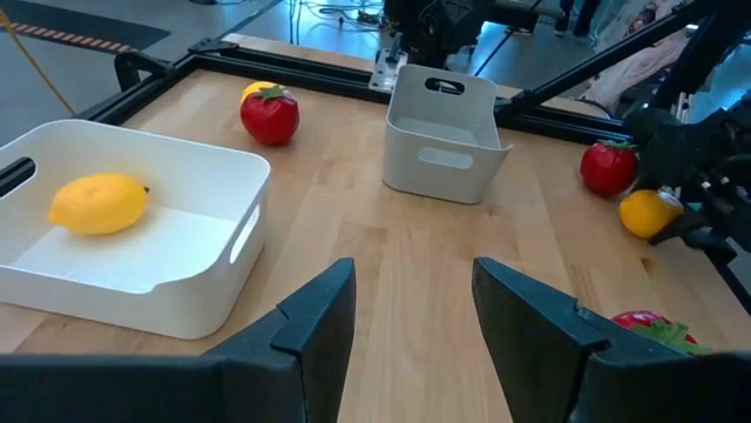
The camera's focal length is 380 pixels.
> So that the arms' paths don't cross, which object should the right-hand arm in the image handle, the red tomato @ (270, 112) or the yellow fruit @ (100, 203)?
The red tomato.
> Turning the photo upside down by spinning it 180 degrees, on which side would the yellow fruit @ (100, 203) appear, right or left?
Right.
